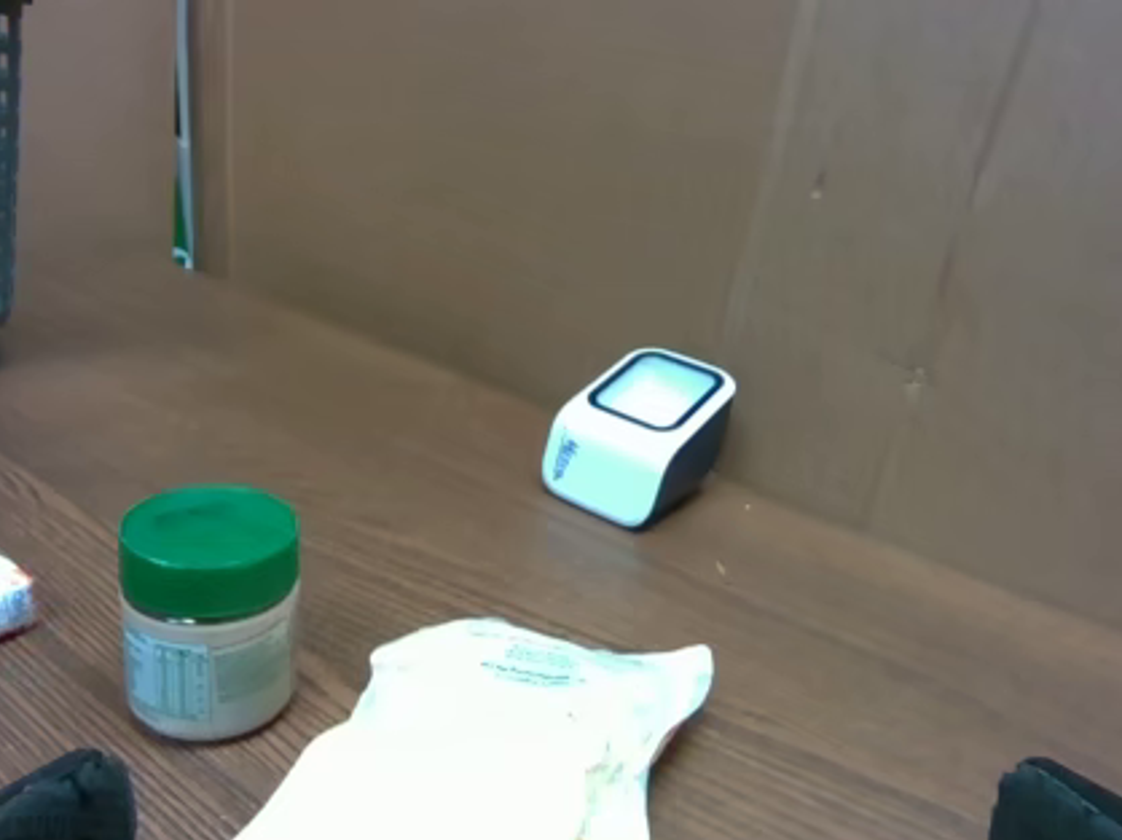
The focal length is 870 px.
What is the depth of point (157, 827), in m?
0.307
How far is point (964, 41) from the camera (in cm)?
52.4
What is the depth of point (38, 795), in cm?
7.7
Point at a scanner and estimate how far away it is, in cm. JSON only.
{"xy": [640, 438], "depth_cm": 56.6}
